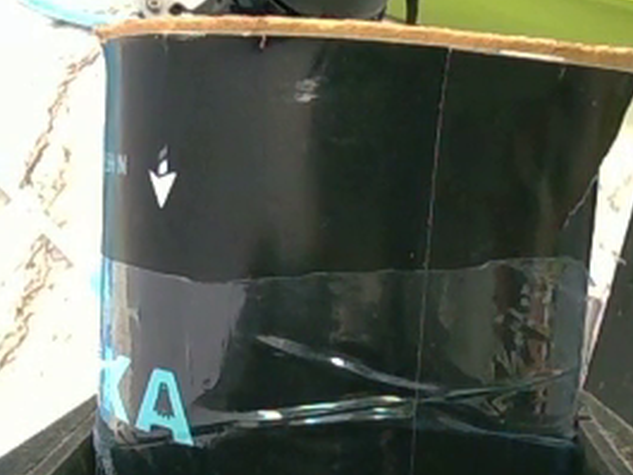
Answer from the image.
Give me the range from the camera to the spot at (337,63). I need it in cm. A rough figure will do.
9 cm
Give me the range from the camera to the spot at (512,101). I need it in cm. A rough figure will do.
10 cm
Give me the range from the camera to the spot at (177,294). I need it in cm. A rough figure will do.
10 cm
Give me the range from the camera to the spot at (615,29). I need it in cm. A rough figure will do.
52 cm
Give me the range from the camera to the spot at (431,175). I need it in cm. A rough figure will do.
10 cm
Give me the range from the camera to the spot at (111,199). I need it in cm. A rough figure will do.
11 cm
How far apart are the spot at (337,63) and the spot at (615,29) in real space, point to point, in cm? A rough figure will do.
47 cm
